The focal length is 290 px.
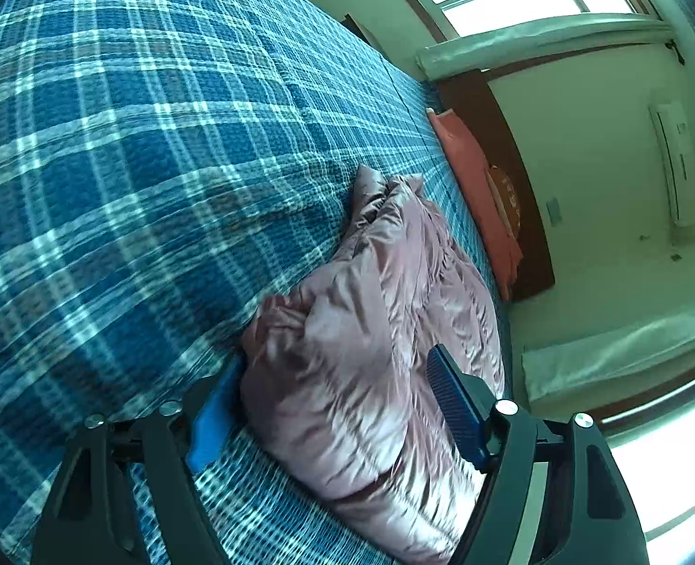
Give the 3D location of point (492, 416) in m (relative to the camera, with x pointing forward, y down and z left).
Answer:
(0.071, 0.039, -0.043)

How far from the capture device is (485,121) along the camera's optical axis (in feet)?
4.649

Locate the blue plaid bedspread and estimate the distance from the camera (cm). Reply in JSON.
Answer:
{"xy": [129, 160], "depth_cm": 8.2}

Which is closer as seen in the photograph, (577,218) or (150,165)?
(150,165)

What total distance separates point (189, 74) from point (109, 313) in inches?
5.16

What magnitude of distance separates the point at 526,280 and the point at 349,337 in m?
2.047

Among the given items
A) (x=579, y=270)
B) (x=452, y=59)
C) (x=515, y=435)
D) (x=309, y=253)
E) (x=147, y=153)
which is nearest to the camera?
(x=515, y=435)

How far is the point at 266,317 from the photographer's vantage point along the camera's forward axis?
107 mm

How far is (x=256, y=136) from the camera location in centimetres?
14.9

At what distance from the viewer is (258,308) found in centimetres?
11.5

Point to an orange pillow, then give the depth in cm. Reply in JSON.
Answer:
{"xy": [472, 175], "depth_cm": 119.5}

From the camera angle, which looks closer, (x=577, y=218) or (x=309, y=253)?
(x=309, y=253)

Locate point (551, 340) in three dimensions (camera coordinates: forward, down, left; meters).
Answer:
(1.367, 0.339, -1.190)

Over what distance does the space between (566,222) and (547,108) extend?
2.549 feet

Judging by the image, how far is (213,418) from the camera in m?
0.075

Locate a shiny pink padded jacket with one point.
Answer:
[387,278]

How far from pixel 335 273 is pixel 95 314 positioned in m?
0.095

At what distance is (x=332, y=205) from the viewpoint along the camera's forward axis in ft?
0.663

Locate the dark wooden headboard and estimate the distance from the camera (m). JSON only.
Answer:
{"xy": [504, 128], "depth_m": 1.404}

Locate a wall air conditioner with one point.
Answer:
[673, 160]

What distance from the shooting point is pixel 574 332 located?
129.3 cm

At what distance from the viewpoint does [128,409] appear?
0.219 ft
